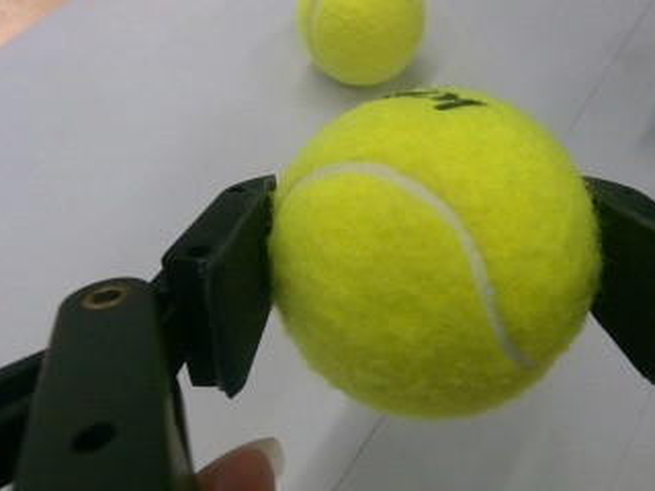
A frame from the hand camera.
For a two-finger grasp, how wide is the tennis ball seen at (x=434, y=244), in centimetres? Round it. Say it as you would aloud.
seven centimetres
